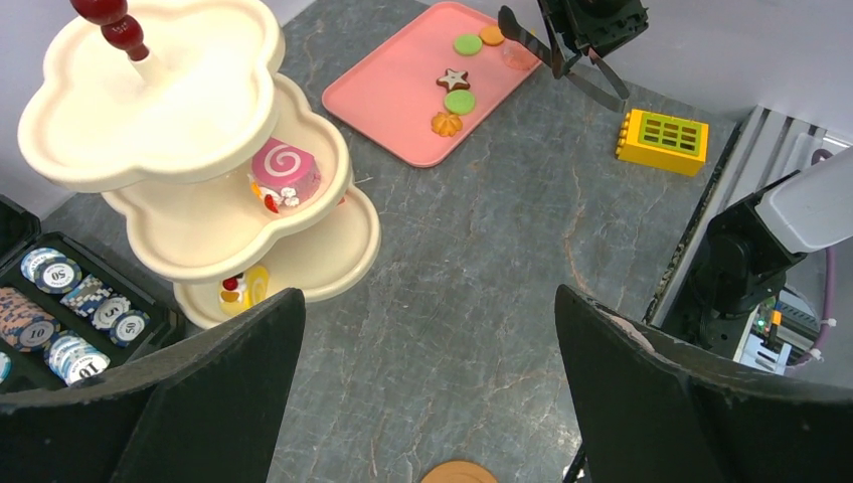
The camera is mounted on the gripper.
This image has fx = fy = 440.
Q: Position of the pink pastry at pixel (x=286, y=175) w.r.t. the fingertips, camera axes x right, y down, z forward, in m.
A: [-0.130, -0.079, 0.239]
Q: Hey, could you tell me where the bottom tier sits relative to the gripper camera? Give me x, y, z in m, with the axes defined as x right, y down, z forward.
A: [-0.137, 0.022, 0.518]
